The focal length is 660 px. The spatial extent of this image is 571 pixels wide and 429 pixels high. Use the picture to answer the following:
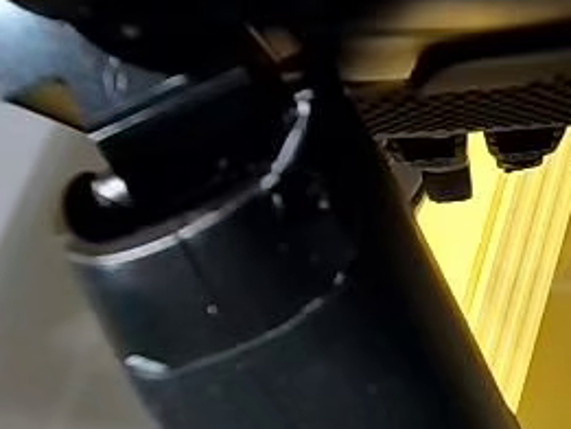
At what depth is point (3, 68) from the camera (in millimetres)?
62

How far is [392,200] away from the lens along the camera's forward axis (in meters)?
0.061

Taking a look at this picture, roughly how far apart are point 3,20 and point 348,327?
0.120 ft

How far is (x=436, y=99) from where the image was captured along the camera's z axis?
0.073 m

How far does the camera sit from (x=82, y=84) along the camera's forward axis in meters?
0.060

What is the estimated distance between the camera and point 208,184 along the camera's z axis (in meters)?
0.058

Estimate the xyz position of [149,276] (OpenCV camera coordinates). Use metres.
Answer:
(-0.011, 0.005, 0.056)

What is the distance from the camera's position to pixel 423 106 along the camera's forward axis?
0.075 m

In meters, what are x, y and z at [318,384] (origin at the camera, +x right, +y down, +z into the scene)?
(0.003, 0.014, 0.056)

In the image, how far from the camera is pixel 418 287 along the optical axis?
5.9cm

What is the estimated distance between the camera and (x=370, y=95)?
71 millimetres

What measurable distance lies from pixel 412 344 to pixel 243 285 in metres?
0.015

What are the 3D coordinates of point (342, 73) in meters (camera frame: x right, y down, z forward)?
(0.005, -0.013, 0.064)

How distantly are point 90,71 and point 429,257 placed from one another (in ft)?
0.108

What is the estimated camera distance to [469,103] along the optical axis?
0.245 feet
